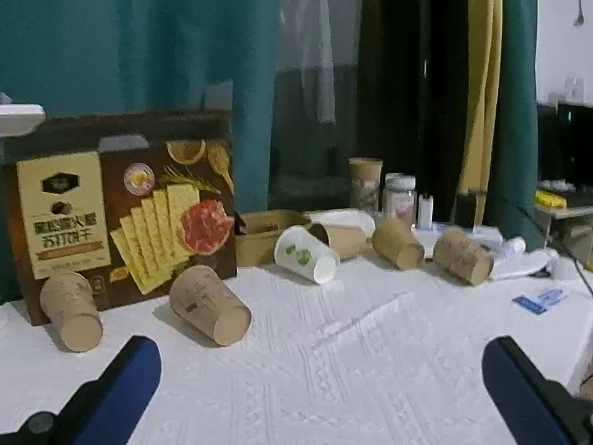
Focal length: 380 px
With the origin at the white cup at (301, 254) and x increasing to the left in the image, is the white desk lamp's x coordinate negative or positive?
positive
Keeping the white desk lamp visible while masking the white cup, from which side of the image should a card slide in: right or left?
right
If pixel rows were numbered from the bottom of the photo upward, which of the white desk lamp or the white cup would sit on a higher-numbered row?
the white desk lamp
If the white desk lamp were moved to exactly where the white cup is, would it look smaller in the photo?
yes
